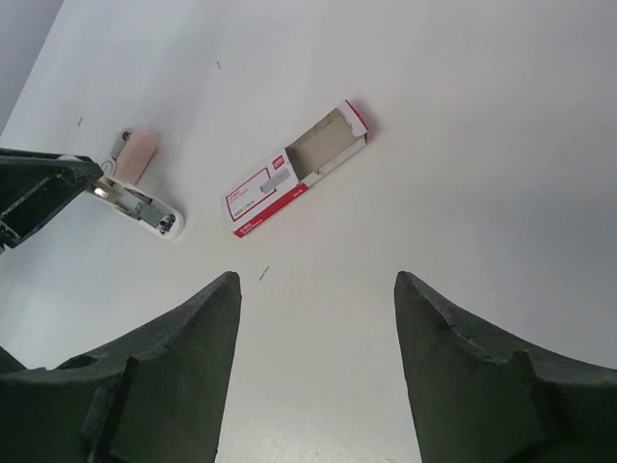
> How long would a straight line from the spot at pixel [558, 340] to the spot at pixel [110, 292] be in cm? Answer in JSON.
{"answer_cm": 37.0}
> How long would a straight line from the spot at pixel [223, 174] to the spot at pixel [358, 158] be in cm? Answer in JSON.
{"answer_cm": 13.0}
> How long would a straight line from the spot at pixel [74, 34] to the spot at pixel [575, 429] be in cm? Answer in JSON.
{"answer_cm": 76.7}
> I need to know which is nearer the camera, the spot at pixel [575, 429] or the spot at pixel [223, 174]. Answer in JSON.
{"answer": "spot at pixel [575, 429]"}
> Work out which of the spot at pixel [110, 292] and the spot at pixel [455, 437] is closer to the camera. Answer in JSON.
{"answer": "spot at pixel [455, 437]"}
